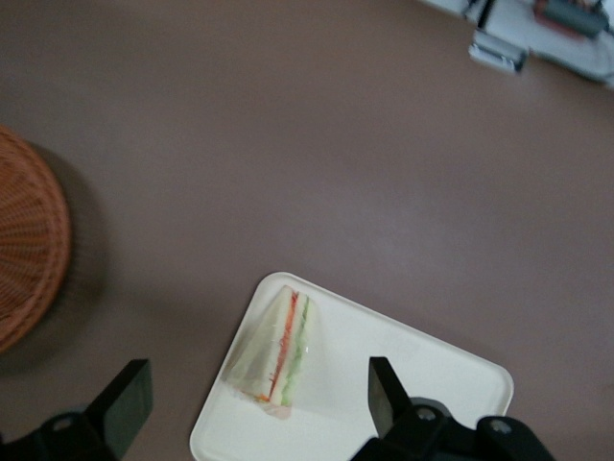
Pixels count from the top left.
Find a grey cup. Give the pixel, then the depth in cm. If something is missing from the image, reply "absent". absent
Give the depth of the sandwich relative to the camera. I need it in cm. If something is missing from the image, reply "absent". The sandwich sits about 47.5cm away.
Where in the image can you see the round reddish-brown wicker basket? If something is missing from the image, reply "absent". column 25, row 250
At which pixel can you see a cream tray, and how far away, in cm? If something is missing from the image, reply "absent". column 431, row 371, 49.7cm
